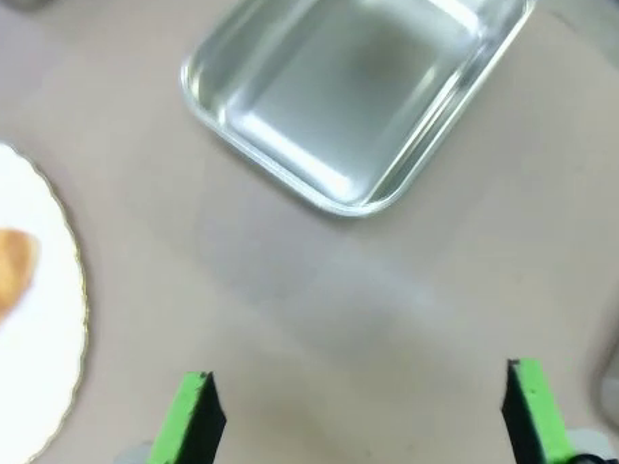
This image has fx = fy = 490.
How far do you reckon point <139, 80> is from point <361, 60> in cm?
Approximately 13.8 centimeters.
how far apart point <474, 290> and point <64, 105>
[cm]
~28.0 centimeters
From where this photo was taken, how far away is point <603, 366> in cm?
Somewhere near 27.4 centimeters.
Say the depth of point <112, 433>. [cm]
26.0 centimeters from the camera.
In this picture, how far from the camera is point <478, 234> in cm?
28.1 centimeters, roughly.
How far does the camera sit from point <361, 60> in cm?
Roughly 29.1 centimeters from the viewpoint.
